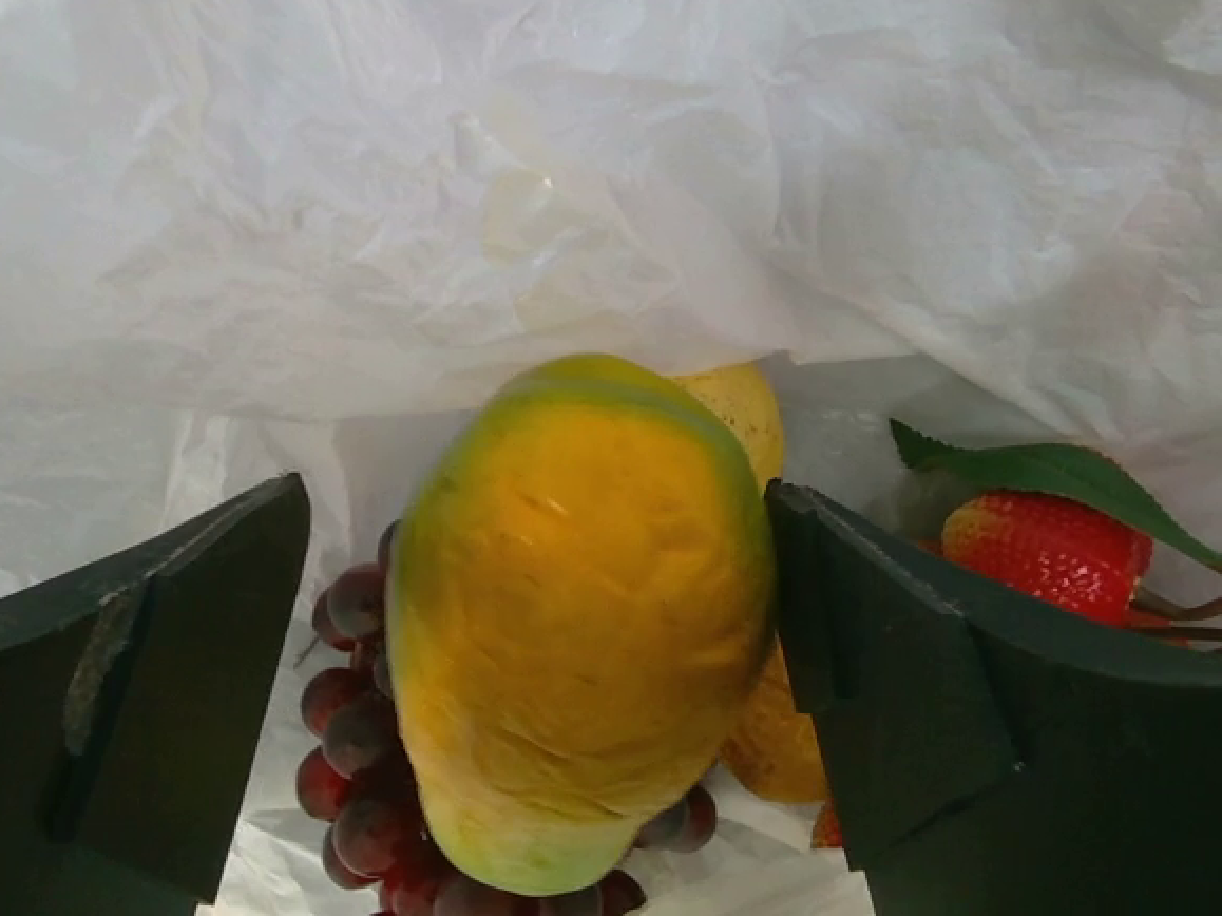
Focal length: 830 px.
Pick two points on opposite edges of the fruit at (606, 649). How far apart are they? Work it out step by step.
Real size ≈ 6.2 cm
Edges: (400, 528), (733, 724)
Size in the image = √((733 - 400)² + (724 - 528)²) = 386 px
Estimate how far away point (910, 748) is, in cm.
9.5
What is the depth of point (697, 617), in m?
0.122
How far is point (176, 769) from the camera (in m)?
0.100
